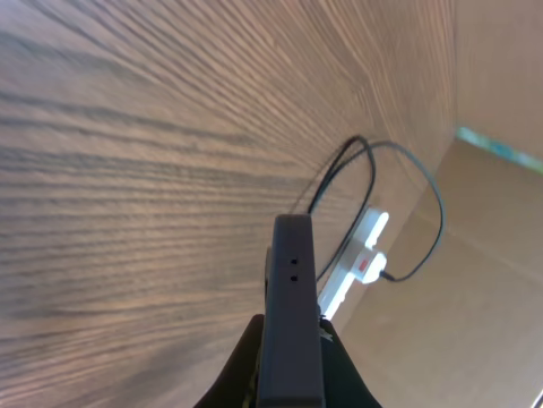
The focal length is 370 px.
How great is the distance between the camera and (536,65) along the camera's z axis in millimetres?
442

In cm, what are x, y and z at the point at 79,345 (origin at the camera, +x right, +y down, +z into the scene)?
(-10.6, 7.9, 21.1)

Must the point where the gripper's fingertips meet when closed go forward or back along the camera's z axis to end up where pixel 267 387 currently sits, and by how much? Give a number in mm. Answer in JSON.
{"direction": "back", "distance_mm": 29}

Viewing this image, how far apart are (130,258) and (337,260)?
0.393 m

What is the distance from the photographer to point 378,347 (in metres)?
0.889

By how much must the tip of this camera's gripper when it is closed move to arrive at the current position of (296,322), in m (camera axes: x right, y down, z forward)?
(0.000, -0.008, -0.015)

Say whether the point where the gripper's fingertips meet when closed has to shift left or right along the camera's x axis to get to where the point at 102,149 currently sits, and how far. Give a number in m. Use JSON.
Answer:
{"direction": "left", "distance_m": 0.078}

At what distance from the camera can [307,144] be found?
0.996 ft

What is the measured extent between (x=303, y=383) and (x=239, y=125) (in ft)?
0.588

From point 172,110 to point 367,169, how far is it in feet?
1.065

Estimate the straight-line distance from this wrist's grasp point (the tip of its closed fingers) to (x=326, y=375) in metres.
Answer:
0.031

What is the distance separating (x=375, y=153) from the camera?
1.486ft

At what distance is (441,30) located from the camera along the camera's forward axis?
1.377 feet

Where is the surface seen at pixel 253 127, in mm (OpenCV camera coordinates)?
(-11, -49, 237)

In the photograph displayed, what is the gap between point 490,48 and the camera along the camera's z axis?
18.15 inches

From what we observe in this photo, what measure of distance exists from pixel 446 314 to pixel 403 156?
466 millimetres

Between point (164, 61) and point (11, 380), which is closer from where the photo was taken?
point (164, 61)

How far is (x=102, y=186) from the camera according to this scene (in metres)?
0.172

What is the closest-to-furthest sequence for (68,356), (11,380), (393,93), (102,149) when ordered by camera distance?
(102,149)
(11,380)
(68,356)
(393,93)

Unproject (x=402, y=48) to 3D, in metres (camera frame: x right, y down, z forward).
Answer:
(0.131, -0.156, 0.359)

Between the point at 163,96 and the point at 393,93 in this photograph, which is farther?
the point at 393,93

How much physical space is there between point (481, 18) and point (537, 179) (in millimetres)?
523

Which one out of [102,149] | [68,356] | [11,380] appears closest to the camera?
[102,149]

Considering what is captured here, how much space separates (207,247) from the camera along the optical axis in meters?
0.263

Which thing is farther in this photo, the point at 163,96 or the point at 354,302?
the point at 354,302

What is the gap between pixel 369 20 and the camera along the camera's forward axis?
11.19 inches

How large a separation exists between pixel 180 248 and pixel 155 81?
0.111 meters
